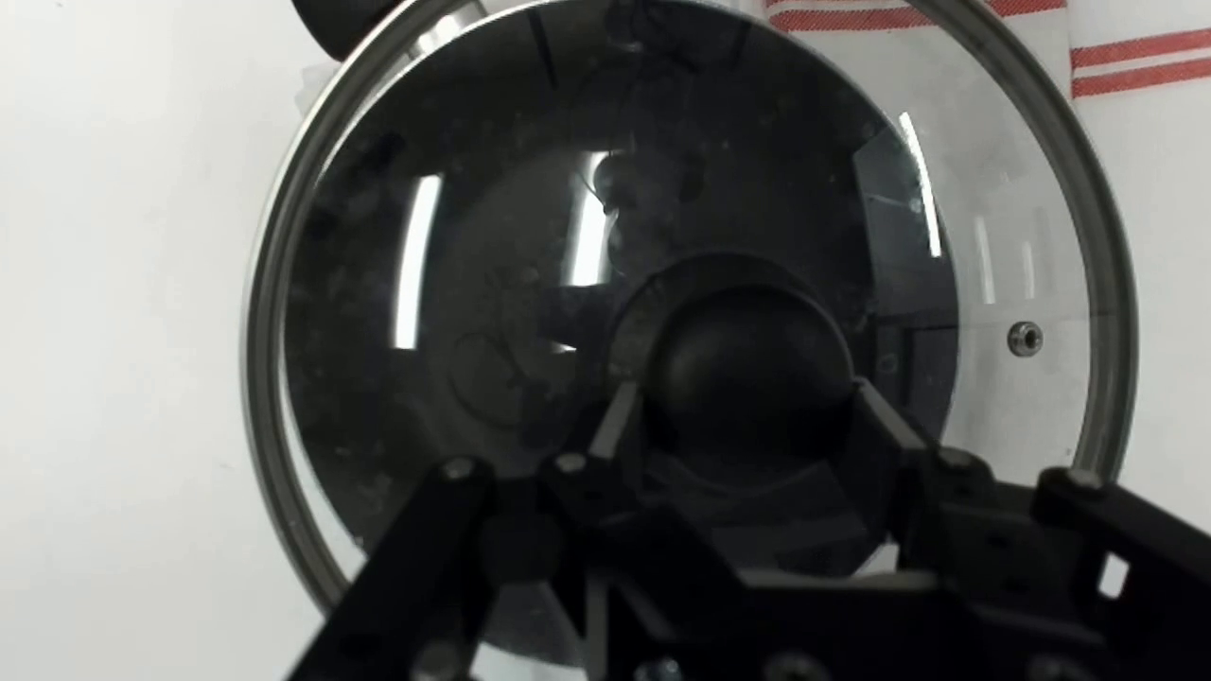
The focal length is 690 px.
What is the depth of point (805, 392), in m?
0.154
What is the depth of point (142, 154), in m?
0.343
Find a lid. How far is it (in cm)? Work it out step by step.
Position in the image: (654, 197)
Edge pixels: (248, 310), (1127, 258)
Apparent size = √((1127 - 248)² + (310 - 258)²) = 881 px
Physical size ≈ 25.1 cm
Distance from the camera = focal length × physical size / apparent size = 690 × 25.1 / 881 = 19.7 cm
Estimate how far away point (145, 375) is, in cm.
35.2
